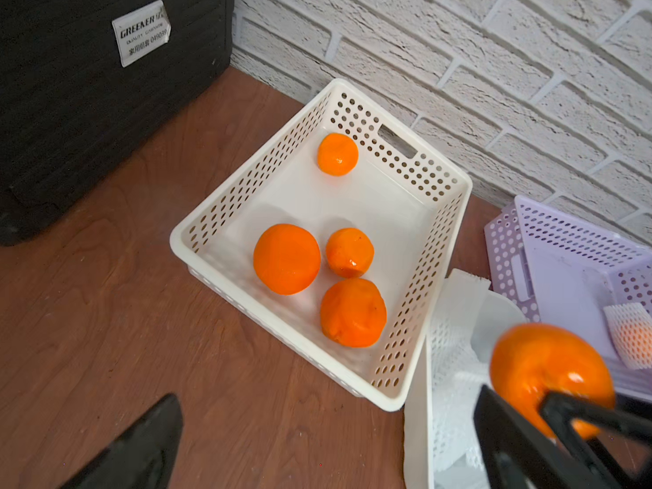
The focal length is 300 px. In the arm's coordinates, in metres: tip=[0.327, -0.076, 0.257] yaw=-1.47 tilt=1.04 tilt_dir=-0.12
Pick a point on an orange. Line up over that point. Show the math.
Orange: at (285, 259)
Spot straight below the gripper: (244, 412)
Offset right in the picture ≈ 0.018 m
Offset up in the picture ≈ 0.133 m
Picture right, in the arm's axes = (cos(yaw), sin(yaw)) = (cos(-1.47), sin(-1.47)) = (0.101, -0.995)
Picture up, in the arm's axes = (-sin(yaw), cos(yaw)) = (0.995, 0.101)
Move = offset right × picture right + offset up × picture up = 0.018 × (0.101, -0.995) + 0.133 × (0.995, 0.101) = (0.134, -0.004) m
Target = tip + move = (0.327, -0.076) + (0.134, -0.004) = (0.461, -0.080) m
Length of the move = √(0.134² + (-0.004)²) = 0.134 m
Lined up before moving (within 0.02 m)? 0.134 ≥ 0.02, so no
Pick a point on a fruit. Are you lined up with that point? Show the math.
Fruit: at (353, 314)
Spot straight below the gripper: (244, 412)
Offset right in the picture ≈ 0.091 m
Offset up in the picture ≈ 0.081 m
Picture right, in the arm's axes = (cos(yaw), sin(yaw)) = (cos(-1.47), sin(-1.47)) = (0.101, -0.995)
Picture up, in the arm's axes = (-sin(yaw), cos(yaw)) = (0.995, 0.101)
Move = offset right × picture right + offset up × picture up = 0.091 × (0.101, -0.995) + 0.081 × (0.995, 0.101) = (0.090, -0.082) m
Target = tip + move = (0.327, -0.076) + (0.090, -0.082) = (0.417, -0.158) m
Length of the move = √(0.090² + (-0.082)²) = 0.122 m
Lined up (within 0.02 m)? 0.122 ≥ 0.02, so no
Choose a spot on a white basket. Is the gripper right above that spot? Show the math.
White basket: at (401, 198)
Spot straight below the gripper: (244, 412)
Offset right in the picture ≈ 0.211 m
Offset up in the picture ≈ 0.288 m
Picture right, in the arm's axes = (cos(yaw), sin(yaw)) = (cos(-1.47), sin(-1.47)) = (0.101, -0.995)
Picture up, in the arm's axes = (-sin(yaw), cos(yaw)) = (0.995, 0.101)
Move = offset right × picture right + offset up × picture up = 0.211 × (0.101, -0.995) + 0.288 × (0.995, 0.101) = (0.308, -0.181) m
Target = tip + move = (0.327, -0.076) + (0.308, -0.181) = (0.635, -0.257) m
Length of the move = √(0.308² + (-0.181)²) = 0.357 m
Lined up (within 0.02 m)? 0.357 ≥ 0.02, so no
